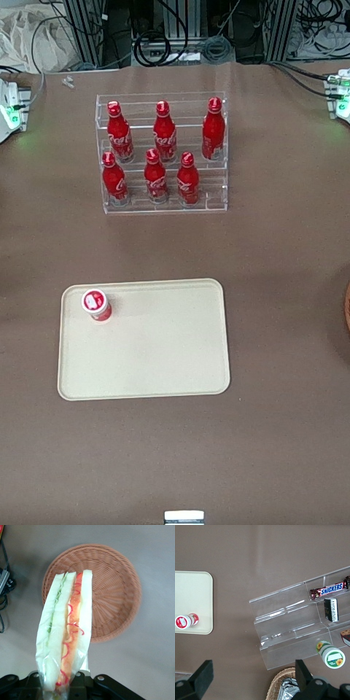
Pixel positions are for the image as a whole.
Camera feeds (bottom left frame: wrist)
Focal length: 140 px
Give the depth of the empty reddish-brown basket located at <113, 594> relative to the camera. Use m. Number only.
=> 0.448
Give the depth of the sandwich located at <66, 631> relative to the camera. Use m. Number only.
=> 0.122
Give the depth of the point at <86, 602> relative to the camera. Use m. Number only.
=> 0.142
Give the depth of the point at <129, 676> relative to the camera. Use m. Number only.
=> 0.541
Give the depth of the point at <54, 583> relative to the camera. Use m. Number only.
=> 0.160
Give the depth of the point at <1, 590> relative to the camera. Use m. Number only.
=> 0.442
